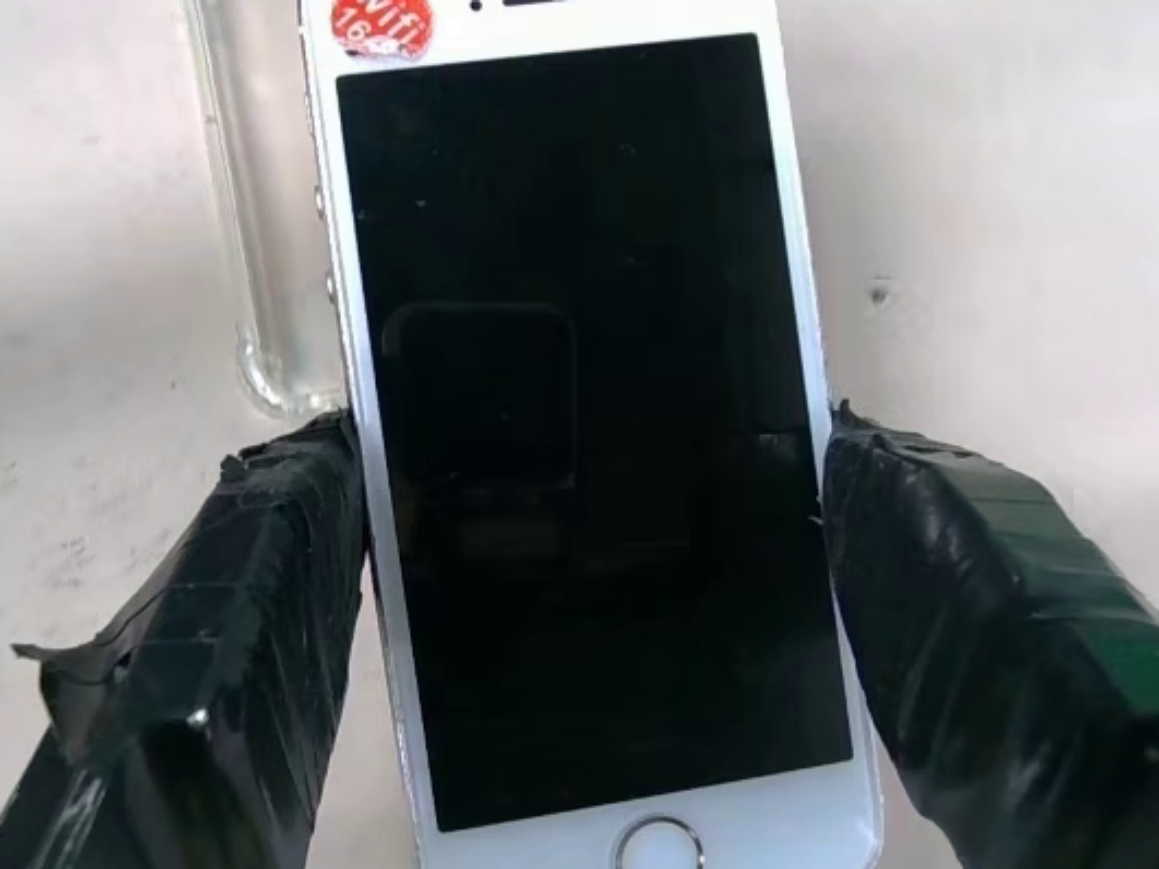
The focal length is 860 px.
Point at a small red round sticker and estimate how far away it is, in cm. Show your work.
Pixel: (369, 12)
Endpoints: (330, 15), (431, 15)
Span in pixels = 431 - 330 = 101 px
True span ≈ 1.2 cm
Depth = focal length · true span / span in pixels = 860 · 1.2 / 101 = 10.2 cm
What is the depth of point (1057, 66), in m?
0.150
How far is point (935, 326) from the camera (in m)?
0.141
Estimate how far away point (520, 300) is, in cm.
9.8
